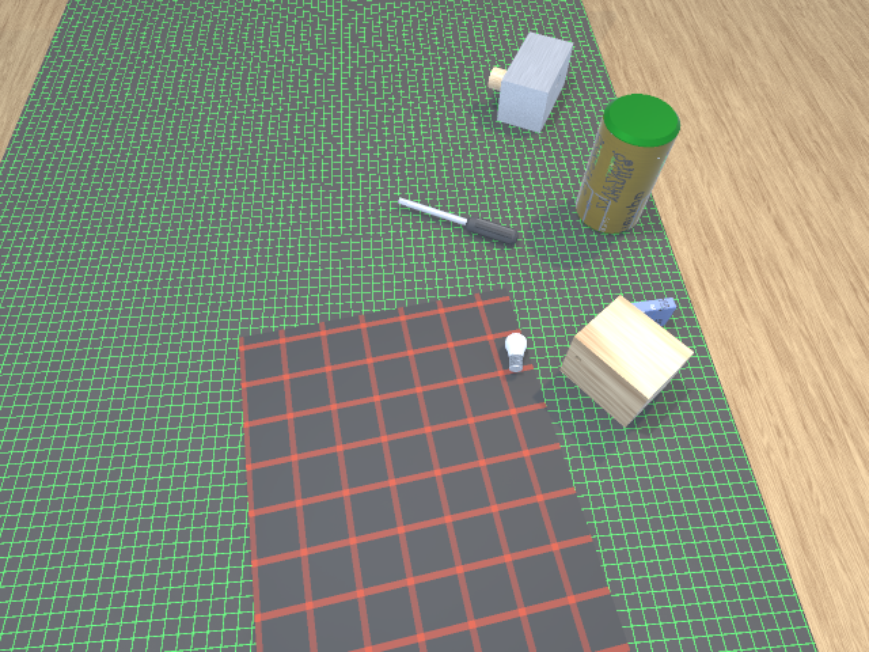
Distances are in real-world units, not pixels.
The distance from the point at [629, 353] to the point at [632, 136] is 18.5 cm.
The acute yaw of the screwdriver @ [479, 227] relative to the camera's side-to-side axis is 23 deg.
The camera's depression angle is 60 deg.
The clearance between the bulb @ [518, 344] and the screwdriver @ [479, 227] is 10.5 cm.
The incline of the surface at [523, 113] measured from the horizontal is 90 deg.
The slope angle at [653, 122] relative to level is 0 deg.
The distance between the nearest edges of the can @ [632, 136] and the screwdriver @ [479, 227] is 7.0 cm.
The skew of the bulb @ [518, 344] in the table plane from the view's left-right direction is 86 deg.
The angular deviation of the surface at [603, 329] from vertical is 90 deg.
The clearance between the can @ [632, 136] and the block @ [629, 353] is 11.3 cm.
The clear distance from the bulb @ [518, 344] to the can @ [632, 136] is 15.3 cm.
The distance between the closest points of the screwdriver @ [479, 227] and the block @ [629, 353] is 12.1 cm.
